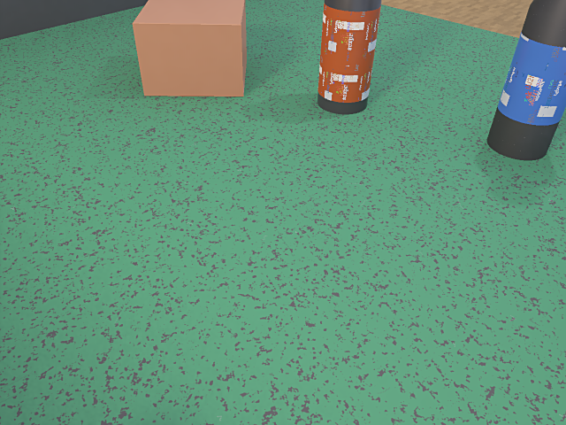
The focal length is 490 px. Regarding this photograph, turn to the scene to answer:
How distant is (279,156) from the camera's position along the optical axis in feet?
1.61

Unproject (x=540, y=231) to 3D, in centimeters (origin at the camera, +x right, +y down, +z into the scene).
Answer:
(21.5, 1.6, 40.6)

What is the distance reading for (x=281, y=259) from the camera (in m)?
0.37

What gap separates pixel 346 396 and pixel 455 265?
0.478ft

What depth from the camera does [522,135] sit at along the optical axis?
47.9cm

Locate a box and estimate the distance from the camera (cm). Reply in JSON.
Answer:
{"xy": [192, 48], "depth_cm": 55.6}

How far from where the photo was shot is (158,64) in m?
0.57

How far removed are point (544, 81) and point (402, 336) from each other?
28.5 centimetres

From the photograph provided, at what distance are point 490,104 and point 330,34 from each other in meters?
0.22

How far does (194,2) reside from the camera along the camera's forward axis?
0.60m

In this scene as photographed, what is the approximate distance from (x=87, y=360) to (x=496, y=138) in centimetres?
43.0

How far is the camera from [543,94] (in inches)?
17.72

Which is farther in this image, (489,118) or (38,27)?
(38,27)

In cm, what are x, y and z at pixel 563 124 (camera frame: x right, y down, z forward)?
(32.2, -10.1, 55.7)

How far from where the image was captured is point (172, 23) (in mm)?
539

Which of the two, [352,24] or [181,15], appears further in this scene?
[181,15]

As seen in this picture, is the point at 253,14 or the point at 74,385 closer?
the point at 74,385

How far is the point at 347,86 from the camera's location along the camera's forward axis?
0.54 m
